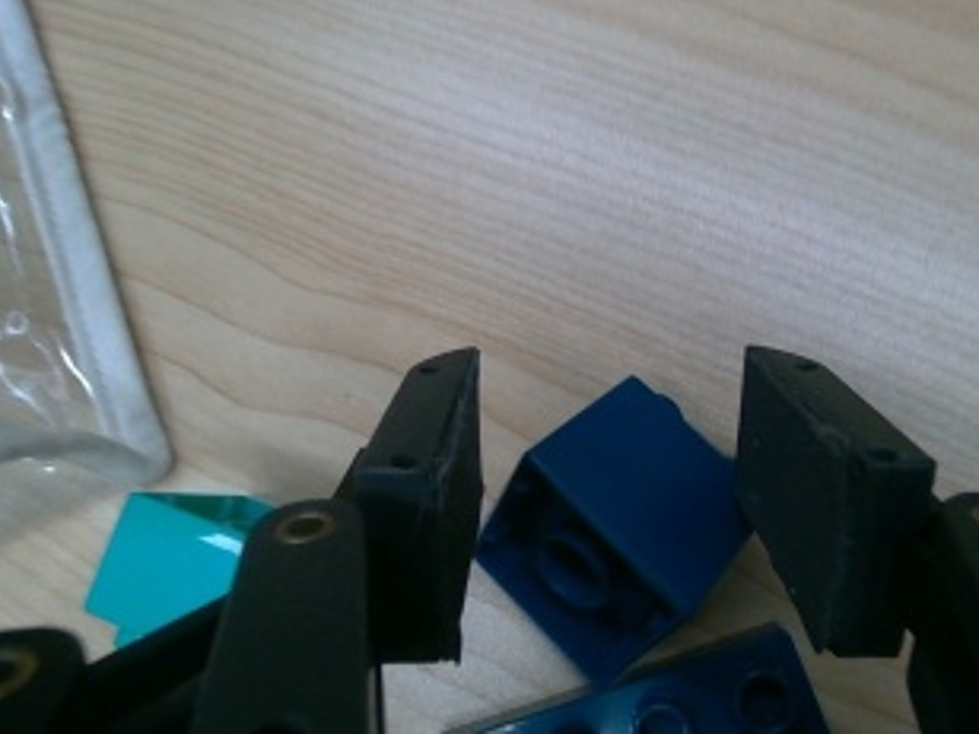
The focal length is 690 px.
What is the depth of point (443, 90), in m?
0.151
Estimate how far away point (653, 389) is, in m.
0.128
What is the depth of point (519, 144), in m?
0.145
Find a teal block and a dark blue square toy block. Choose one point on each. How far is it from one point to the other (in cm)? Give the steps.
Teal block: at (173, 554), depth ≈ 10.3 cm
Dark blue square toy block: at (615, 532), depth ≈ 10.5 cm
Offset across the image ≈ 6.6 cm
Depth offset = 10.5 − 10.3 = 0.2 cm
Distance = √(offset across the image² + depth offset²) = √(6.6² + 0.2²) = 6.6 cm
